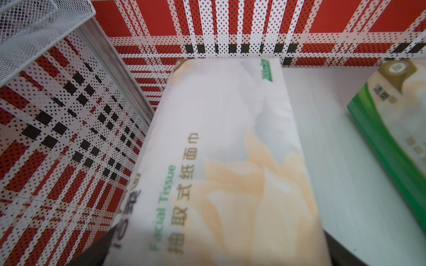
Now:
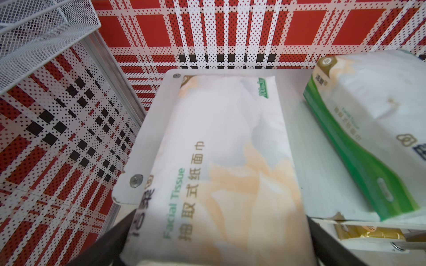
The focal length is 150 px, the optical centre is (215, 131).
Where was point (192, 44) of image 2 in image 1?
[200, 33]
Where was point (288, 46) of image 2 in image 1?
[314, 34]
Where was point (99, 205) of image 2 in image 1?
[106, 204]
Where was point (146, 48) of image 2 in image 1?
[149, 37]
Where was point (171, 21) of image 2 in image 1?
[176, 5]
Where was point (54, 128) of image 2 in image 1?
[53, 129]
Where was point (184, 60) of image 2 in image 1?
[191, 51]
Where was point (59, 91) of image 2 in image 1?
[55, 90]
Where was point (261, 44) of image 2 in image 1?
[281, 31]
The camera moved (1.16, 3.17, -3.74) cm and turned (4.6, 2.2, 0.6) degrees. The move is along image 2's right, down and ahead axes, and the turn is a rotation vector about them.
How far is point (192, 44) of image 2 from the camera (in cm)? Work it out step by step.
In image 1: (200, 33)
Lens distortion: small, but non-square pixels can throw off triangulation
Estimated depth ≈ 40.2 cm
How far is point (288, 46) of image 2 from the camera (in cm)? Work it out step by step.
In image 1: (314, 34)
Lens distortion: small, but non-square pixels can throw off triangulation
Estimated depth ≈ 38.6 cm
